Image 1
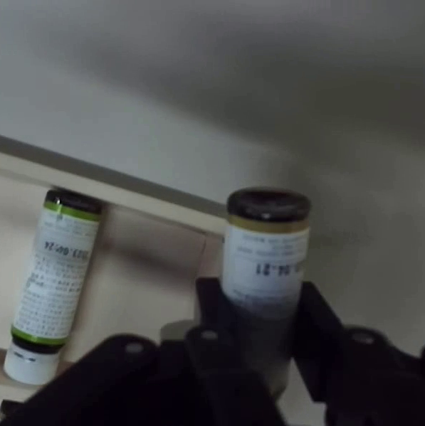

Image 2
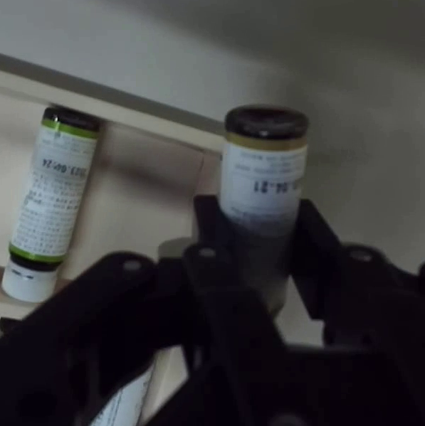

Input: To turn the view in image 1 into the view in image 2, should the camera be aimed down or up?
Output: down
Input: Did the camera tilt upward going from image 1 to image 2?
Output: no
